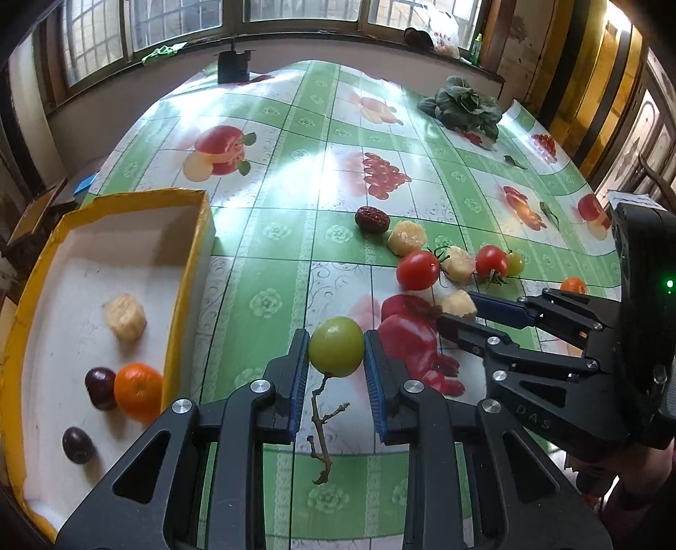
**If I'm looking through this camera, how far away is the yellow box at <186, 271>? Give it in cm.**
13.2 cm

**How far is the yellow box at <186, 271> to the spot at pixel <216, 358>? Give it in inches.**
2.3 in

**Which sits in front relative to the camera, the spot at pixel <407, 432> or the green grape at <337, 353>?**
the spot at pixel <407, 432>

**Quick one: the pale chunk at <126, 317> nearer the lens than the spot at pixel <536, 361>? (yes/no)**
no

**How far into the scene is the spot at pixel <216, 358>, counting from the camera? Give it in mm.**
148 mm

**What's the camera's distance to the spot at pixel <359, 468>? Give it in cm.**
11.9 cm

